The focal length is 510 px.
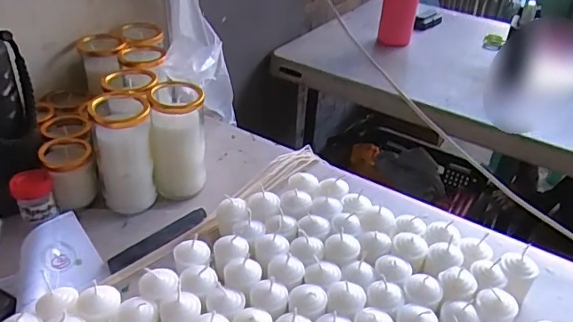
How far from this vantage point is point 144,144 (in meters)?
0.622

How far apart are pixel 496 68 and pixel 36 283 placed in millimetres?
1013

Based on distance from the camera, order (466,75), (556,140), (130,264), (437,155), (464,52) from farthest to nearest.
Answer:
1. (437,155)
2. (464,52)
3. (466,75)
4. (556,140)
5. (130,264)

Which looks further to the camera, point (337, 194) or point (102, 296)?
point (337, 194)

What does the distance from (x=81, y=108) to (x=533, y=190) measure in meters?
1.448

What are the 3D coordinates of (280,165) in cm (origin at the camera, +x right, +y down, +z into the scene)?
(-0.8, 0.6, 74.3)

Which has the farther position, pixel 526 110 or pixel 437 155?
pixel 437 155

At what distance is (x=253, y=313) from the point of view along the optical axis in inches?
19.29

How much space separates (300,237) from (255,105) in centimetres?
69.1

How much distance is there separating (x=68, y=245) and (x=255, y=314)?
0.231 metres

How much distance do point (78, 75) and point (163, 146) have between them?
254 millimetres

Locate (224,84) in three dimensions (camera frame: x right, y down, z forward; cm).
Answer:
(-10.0, -12.3, 82.5)

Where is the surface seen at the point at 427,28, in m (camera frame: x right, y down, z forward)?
(0.379, -0.357, 1.372)

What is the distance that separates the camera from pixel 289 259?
21.49 inches

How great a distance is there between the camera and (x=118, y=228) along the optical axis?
25.30 inches

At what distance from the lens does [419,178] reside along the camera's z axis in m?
1.266

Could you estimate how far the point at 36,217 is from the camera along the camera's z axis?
2.013ft

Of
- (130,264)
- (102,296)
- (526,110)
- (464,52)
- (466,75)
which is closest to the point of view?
(102,296)

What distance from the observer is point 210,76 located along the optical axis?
2.528 feet

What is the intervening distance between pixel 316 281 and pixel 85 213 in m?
0.302

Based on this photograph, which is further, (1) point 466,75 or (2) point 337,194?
(1) point 466,75

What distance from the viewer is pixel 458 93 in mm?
1050

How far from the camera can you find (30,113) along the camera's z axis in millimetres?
612
